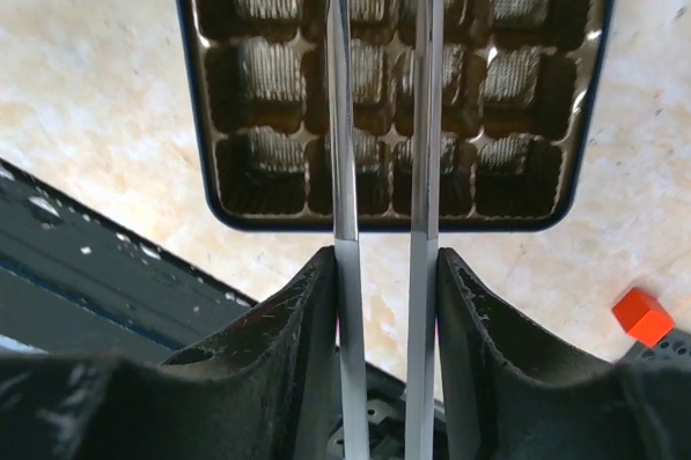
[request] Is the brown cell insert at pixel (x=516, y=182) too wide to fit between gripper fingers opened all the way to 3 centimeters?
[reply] Yes
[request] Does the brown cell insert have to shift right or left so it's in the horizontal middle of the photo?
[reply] left
